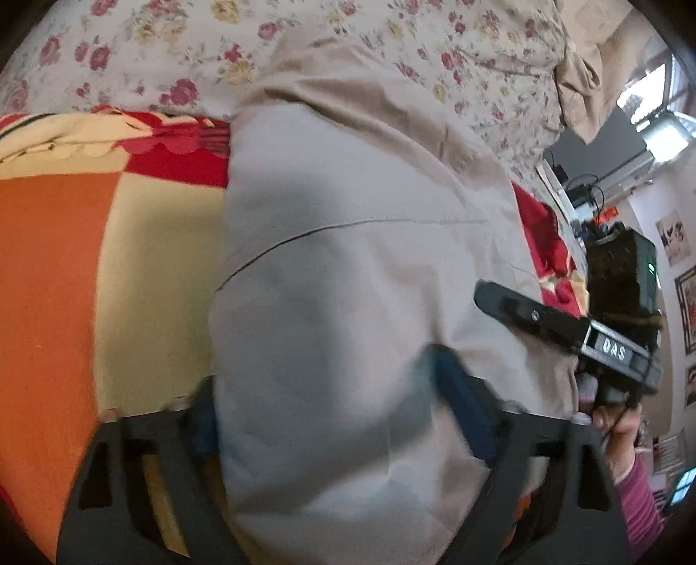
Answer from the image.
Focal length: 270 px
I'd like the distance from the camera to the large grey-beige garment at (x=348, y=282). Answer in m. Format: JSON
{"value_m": 0.093}
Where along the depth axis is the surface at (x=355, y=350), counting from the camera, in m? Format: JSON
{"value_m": 0.089}
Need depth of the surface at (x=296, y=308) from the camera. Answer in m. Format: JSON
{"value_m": 0.088}
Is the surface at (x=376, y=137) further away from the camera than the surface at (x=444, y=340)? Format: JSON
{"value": true}
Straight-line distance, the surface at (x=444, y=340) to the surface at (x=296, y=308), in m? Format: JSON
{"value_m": 0.067}
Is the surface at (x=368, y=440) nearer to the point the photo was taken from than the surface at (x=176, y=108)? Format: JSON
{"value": true}
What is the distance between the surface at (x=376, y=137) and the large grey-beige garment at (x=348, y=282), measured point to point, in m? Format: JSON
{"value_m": 0.092}
